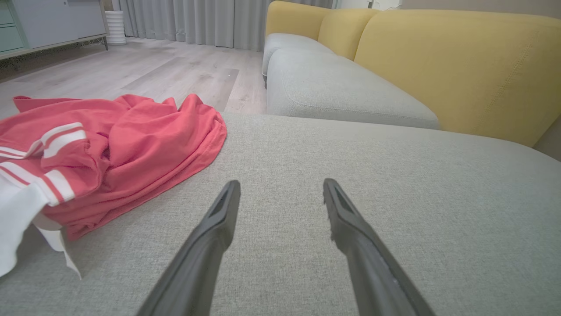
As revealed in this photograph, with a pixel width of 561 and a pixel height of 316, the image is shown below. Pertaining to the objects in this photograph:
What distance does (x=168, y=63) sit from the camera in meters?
2.124

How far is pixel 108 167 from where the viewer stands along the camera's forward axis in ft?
0.631

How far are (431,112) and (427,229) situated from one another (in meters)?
0.705

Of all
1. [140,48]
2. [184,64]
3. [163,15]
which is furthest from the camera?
[163,15]

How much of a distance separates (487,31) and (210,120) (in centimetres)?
89.6

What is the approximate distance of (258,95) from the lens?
1.663 metres

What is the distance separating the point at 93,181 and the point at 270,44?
1962mm

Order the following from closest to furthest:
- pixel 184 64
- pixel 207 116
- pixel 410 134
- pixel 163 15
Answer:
pixel 207 116, pixel 410 134, pixel 184 64, pixel 163 15

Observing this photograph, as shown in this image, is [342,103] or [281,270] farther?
[342,103]

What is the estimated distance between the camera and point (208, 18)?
3117mm

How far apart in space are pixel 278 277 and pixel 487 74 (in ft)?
2.812

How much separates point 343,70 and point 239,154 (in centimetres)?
90.6

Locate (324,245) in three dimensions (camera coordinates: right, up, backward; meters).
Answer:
(0.041, -0.073, -0.200)

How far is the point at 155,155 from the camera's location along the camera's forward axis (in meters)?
0.212

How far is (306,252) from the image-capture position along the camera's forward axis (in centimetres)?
19.3

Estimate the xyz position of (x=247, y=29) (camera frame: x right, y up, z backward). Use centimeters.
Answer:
(-50.8, 212.9, -327.0)

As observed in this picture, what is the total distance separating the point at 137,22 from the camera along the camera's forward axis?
3.026m

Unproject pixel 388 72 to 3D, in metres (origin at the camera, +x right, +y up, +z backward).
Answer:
(0.574, 0.507, -1.126)

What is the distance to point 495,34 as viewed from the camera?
610 mm

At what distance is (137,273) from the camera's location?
164mm

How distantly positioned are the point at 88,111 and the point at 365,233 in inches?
14.00

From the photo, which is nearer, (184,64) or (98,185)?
(98,185)
